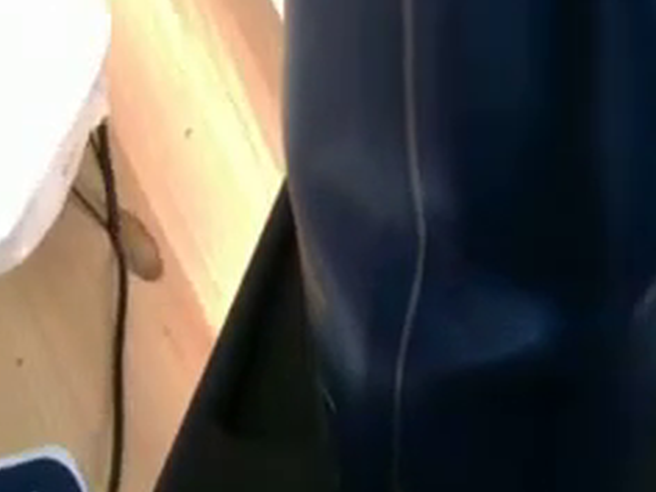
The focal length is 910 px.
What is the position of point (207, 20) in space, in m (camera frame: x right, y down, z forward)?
(-0.074, -0.138, 0.555)

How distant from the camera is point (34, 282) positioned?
442 millimetres

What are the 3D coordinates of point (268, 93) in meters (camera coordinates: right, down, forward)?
(-0.036, -0.092, 0.545)

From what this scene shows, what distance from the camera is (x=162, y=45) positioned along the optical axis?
22.33 inches

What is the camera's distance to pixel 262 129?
0.547 meters

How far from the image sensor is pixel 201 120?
561 mm

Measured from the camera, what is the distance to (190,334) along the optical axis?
0.534 m

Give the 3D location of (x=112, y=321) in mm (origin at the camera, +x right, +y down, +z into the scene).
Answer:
(-111, 39, 479)

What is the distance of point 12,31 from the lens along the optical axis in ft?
1.252

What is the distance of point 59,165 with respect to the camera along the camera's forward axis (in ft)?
1.229

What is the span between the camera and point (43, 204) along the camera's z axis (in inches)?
14.38

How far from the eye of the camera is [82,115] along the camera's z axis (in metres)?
0.381
